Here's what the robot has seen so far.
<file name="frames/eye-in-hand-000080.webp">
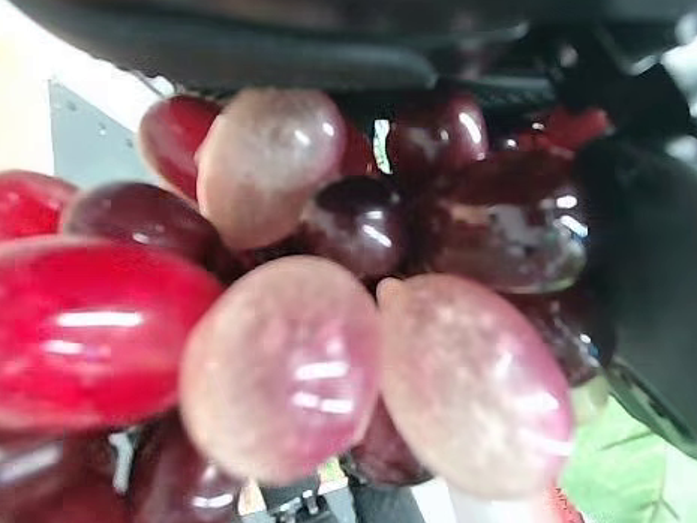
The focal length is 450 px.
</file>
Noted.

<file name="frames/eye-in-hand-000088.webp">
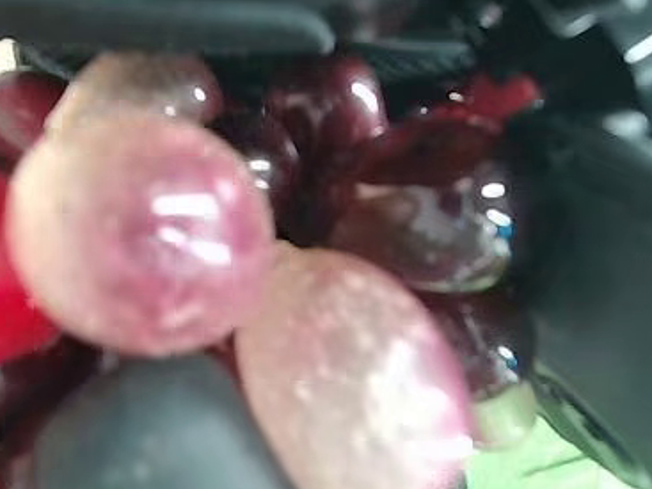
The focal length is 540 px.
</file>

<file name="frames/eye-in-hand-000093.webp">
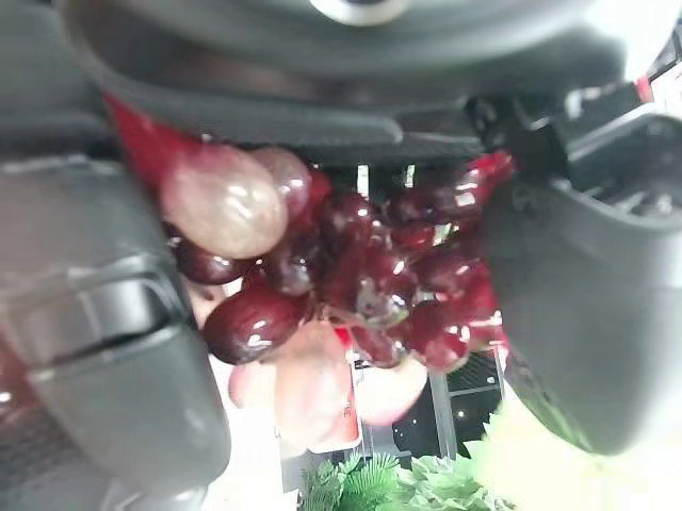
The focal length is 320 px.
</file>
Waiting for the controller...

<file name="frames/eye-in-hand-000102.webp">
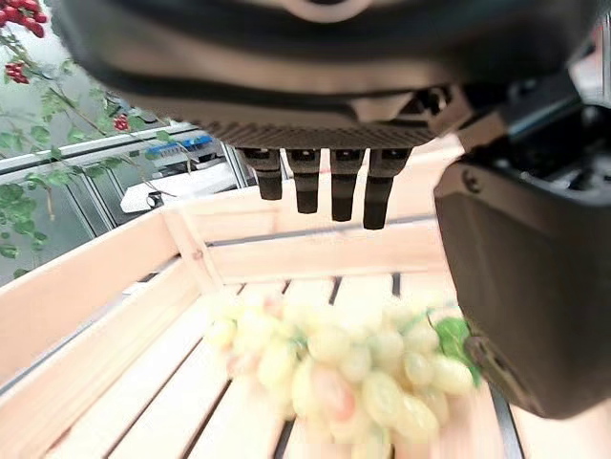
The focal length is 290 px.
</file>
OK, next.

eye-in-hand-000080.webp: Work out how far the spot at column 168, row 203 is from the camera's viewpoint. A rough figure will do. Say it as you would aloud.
seven centimetres

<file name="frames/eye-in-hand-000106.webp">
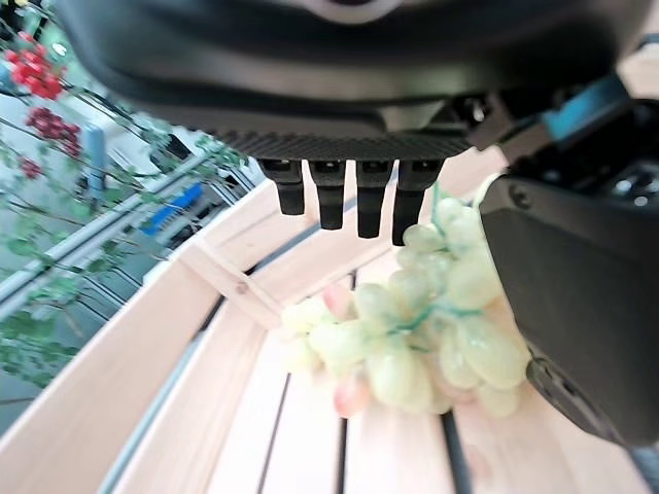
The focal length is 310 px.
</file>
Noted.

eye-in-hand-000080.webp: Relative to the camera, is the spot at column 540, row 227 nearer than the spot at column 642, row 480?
yes

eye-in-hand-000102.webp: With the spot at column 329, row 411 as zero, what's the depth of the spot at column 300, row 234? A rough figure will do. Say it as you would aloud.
nineteen centimetres

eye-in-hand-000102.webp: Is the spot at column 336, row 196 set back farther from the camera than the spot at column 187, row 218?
no

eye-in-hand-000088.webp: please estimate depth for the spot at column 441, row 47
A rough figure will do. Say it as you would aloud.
seven centimetres

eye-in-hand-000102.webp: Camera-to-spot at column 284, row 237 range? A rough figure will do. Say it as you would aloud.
thirty-five centimetres

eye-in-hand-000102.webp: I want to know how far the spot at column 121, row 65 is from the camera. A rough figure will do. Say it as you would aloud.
five centimetres

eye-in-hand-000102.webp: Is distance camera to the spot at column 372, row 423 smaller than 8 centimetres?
no

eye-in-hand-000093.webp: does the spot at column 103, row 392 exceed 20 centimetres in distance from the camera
no

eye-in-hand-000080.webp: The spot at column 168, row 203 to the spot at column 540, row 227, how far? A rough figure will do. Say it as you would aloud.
six centimetres

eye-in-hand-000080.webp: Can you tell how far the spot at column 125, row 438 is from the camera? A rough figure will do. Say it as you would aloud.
eight centimetres

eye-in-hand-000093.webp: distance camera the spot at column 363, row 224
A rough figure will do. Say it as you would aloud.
nine centimetres

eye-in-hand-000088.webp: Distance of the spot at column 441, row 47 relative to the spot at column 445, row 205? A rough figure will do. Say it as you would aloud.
two centimetres

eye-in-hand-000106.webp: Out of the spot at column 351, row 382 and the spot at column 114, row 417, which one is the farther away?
the spot at column 114, row 417

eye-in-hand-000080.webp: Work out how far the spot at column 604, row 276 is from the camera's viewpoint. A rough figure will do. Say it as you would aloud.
seven centimetres

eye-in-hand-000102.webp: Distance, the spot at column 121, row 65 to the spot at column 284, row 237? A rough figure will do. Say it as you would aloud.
thirty-one centimetres

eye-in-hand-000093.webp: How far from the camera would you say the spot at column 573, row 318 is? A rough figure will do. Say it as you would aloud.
seven centimetres

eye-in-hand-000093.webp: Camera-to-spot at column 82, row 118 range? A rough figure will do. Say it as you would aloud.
six centimetres

